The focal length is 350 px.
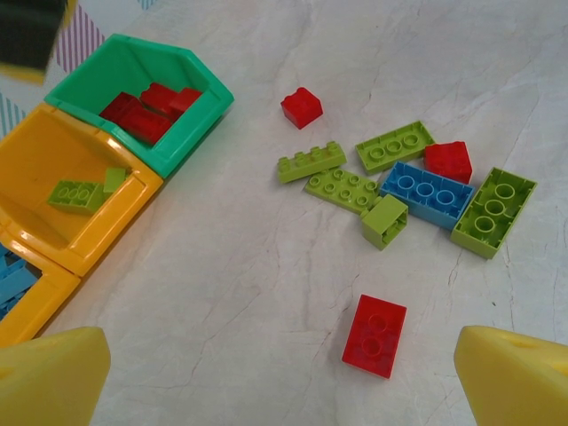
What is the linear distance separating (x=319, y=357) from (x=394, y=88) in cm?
27.5

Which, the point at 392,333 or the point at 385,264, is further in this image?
the point at 385,264

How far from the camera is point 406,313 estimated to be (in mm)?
255

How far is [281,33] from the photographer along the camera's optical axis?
0.46 meters

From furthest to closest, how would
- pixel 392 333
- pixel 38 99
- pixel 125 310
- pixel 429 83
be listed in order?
pixel 38 99, pixel 429 83, pixel 125 310, pixel 392 333

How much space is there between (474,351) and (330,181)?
0.24 m

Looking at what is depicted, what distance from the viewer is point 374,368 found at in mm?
223

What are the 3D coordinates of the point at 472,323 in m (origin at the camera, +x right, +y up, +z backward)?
(0.135, -0.076, -0.240)

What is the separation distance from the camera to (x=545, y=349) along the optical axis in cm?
7.5

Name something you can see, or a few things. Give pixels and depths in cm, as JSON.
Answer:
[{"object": "bench", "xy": [222, 293], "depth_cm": 30.4}, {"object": "flat red brick", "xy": [374, 335], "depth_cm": 23.3}]

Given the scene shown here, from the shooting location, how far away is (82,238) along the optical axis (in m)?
0.32

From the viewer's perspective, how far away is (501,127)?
30.7 centimetres

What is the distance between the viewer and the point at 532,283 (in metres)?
0.24

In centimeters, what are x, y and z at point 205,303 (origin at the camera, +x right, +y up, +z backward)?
(-6.4, -7.7, -30.4)

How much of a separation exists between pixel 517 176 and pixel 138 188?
1.078 ft

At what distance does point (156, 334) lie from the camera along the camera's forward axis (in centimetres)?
30.2

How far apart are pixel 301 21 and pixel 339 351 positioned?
41.5cm

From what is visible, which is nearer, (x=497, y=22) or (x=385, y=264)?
(x=385, y=264)
